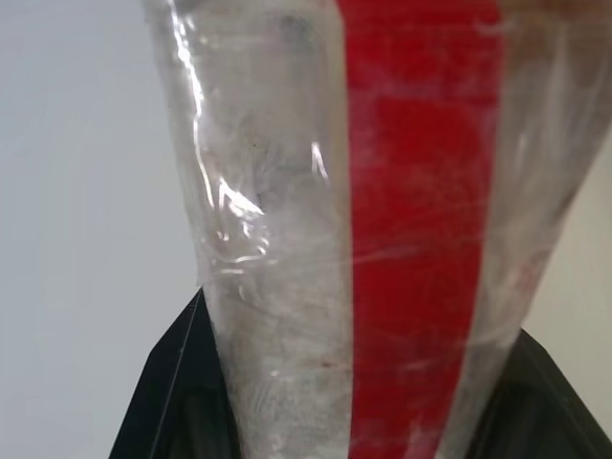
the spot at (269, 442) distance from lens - 2.7 in.
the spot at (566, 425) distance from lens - 2.5 in.
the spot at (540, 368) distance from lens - 2.9 in.
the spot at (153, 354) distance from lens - 2.7 in.
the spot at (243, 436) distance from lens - 2.7 in.
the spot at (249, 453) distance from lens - 2.7 in.
